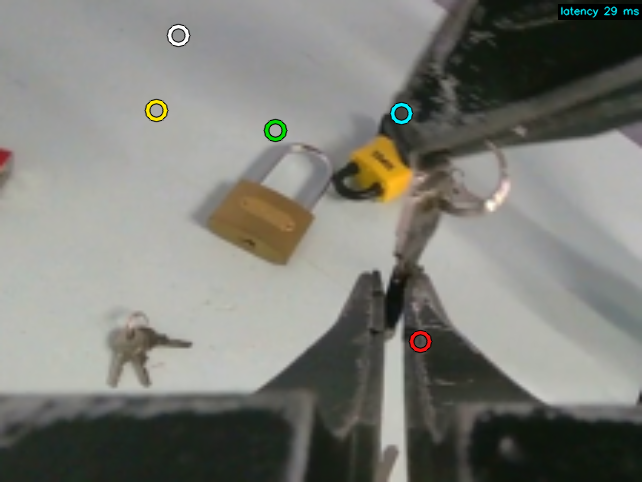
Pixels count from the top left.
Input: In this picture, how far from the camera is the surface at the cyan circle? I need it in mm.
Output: 130 mm
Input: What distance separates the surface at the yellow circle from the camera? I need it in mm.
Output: 476 mm
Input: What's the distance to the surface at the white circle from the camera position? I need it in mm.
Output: 544 mm
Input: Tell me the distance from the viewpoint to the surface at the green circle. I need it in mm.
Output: 501 mm
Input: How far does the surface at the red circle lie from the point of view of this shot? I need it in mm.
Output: 101 mm
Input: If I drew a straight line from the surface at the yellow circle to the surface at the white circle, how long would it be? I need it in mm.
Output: 103 mm
